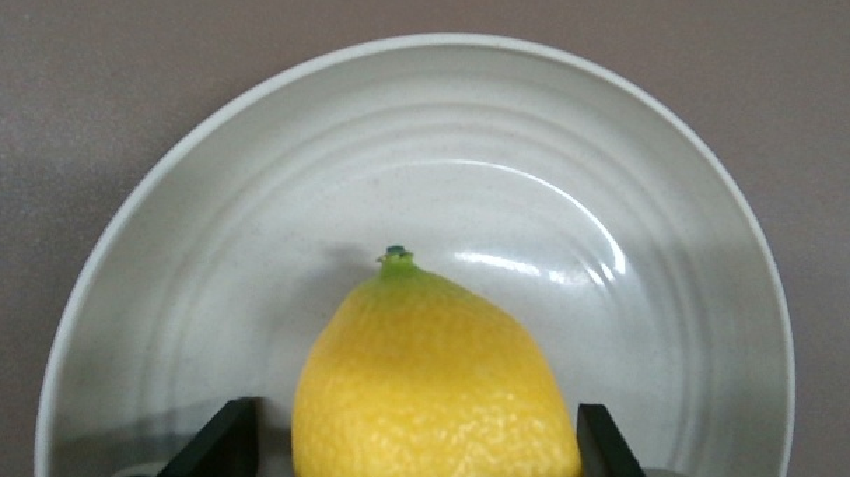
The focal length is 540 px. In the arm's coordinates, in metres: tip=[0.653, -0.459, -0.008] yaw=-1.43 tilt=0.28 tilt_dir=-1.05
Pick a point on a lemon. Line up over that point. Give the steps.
Lemon: at (433, 428)
Going straight down, the gripper lands at: (418, 429)
Error right in the image: about -0.010 m, after correcting for the viewing angle (in raw pixels, the point is right of the landing spot)
Error up in the image: about 0.023 m
Image right, in the arm's axes = (cos(yaw), sin(yaw)) = (cos(-1.43), sin(-1.43)) = (0.140, -0.990)
Image up, in the arm's axes = (-sin(yaw), cos(yaw)) = (0.990, 0.140)
Move = error right * image right + error up * image up = -0.010 * (0.140, -0.990) + 0.023 * (0.990, 0.140) = (0.021, 0.013) m
Target = tip + move = (0.653, -0.459) + (0.021, 0.013) = (0.674, -0.446) m
Length of the move = sqrt(0.021^2 + 0.013^2) = 0.025 m
Lined up to begin with (within 0.02 m)? 0.025 >= 0.02, so no
